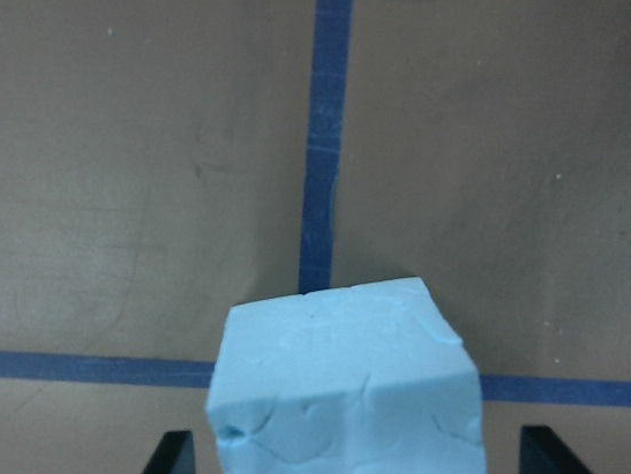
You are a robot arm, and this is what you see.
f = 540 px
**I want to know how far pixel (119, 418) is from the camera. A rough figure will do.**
Its depth is about 18 centimeters.

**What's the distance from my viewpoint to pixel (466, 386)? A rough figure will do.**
About 11 centimeters from the camera.

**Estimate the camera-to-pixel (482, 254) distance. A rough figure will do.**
17 centimeters or so.

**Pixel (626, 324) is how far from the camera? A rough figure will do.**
About 18 centimeters from the camera.

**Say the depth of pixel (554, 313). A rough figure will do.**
Around 17 centimeters.

